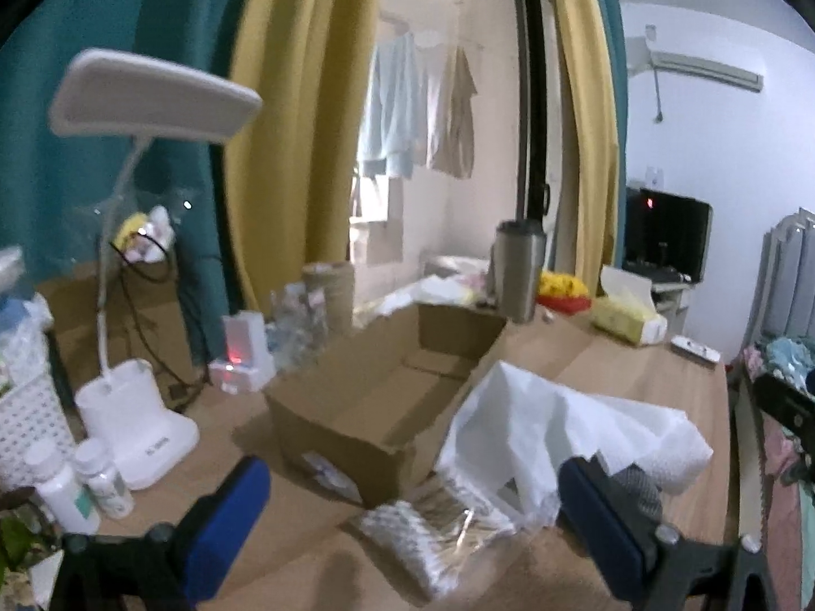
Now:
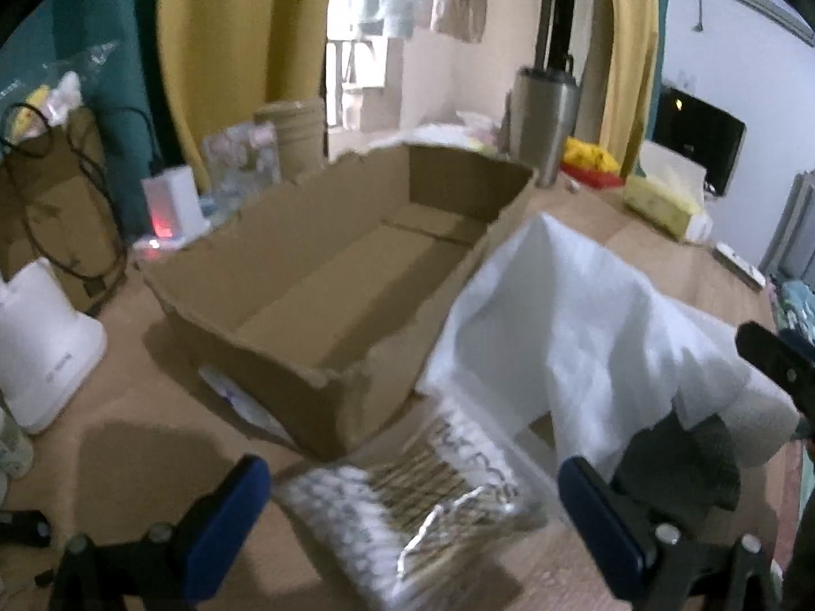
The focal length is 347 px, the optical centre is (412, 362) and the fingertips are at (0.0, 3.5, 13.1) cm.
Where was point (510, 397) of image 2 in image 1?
[490, 470]
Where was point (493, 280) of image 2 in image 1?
[475, 403]
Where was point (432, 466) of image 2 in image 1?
[448, 500]
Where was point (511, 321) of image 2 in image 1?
[486, 425]
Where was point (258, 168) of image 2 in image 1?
[313, 321]
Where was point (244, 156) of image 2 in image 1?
[305, 312]
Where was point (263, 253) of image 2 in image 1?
[329, 386]
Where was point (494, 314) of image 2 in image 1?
[476, 423]
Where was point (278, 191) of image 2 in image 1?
[338, 344]
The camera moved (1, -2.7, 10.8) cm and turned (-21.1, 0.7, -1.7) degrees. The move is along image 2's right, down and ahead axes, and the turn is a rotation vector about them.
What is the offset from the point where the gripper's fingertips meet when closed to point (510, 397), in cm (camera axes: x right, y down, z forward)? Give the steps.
Same point in image 1: (490, 470)
Lens distortion: too large to triangulate
Estimated depth ~ 14.9 cm
Right of the camera = (x - centre x) * depth / focal length = (510 - 412) * 14.9 / 347 = 4.2 cm
Down from the camera = (y - centre y) * depth / focal length = (397 - 362) * 14.9 / 347 = 1.5 cm
From the fingertips = (right, down, depth) - fingertips = (4.2, 1.5, 14.9) - (0.0, 3.5, 13.1) = (4.2, -2.0, 1.8) cm
Between the fingers? no
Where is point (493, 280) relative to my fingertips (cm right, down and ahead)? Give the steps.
Same point in image 1: (475, 403)
Lens distortion: too large to triangulate
Estimated depth ~ 14.0 cm
Right of the camera ~ 3.4 cm
Down from the camera ~ -3.4 cm
From the fingertips = (right, down, depth) - fingertips = (3.4, -3.4, 14.0) - (0.0, 3.5, 13.1) = (3.4, -6.9, 0.9) cm
Between the fingers? no
